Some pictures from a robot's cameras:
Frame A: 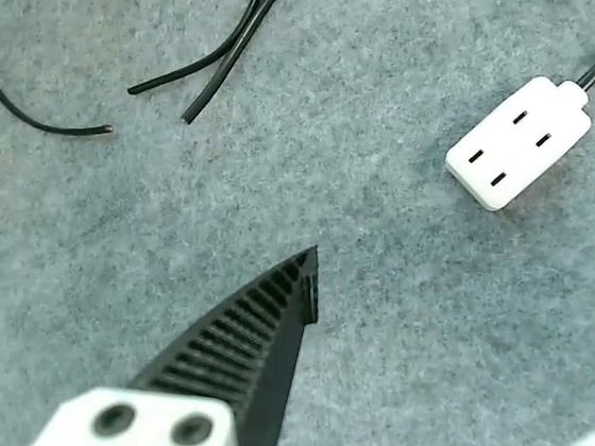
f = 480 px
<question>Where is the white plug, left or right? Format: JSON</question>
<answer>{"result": "right"}</answer>
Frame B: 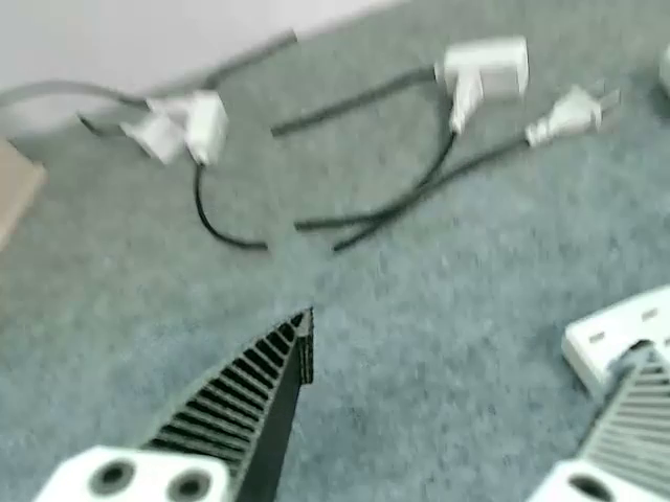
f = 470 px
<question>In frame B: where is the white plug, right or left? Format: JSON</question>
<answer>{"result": "left"}</answer>
